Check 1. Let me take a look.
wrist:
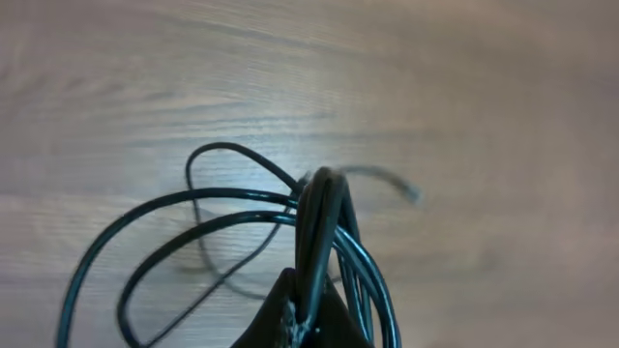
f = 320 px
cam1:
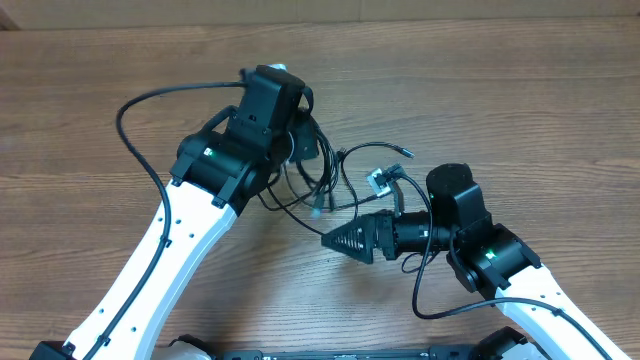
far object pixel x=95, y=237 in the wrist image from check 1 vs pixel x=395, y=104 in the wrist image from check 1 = Pixel x=395, y=104 in the wrist image from check 1.
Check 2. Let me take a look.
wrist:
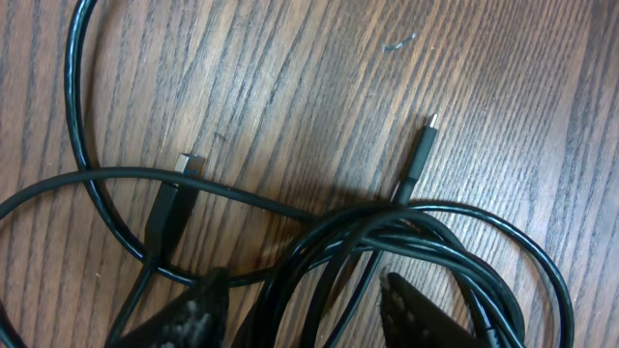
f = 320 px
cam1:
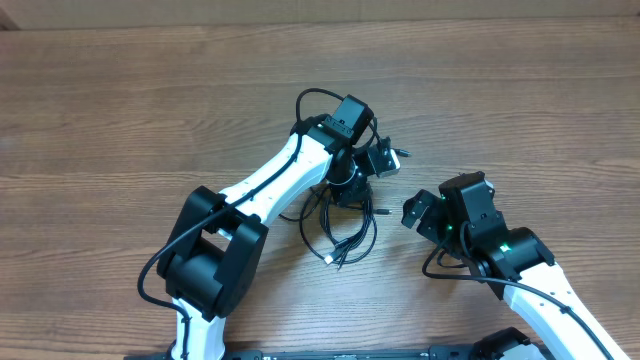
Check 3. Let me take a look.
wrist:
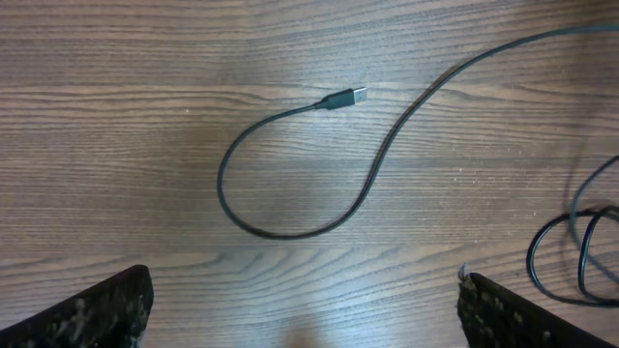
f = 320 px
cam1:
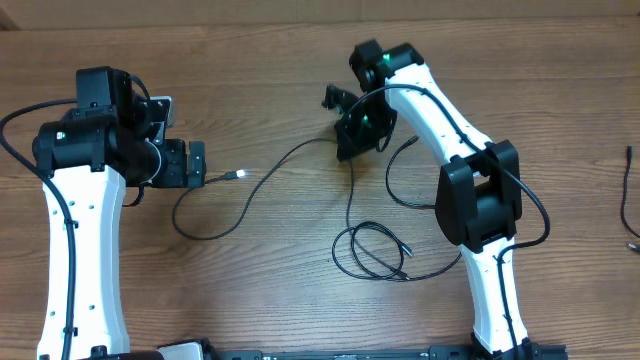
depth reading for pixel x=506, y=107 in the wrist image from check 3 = 31.0 cm.
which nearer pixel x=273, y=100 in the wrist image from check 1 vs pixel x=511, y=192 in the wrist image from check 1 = Pixel x=273, y=100 in the wrist image from check 1.
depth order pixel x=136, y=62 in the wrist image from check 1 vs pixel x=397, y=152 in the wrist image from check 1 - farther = Pixel x=397, y=152 in the wrist image from check 1.
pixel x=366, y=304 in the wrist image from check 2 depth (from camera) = 14.6 cm.
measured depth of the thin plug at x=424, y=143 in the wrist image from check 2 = 13.6 cm.
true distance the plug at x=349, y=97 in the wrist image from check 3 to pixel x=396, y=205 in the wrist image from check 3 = 11.8 cm.
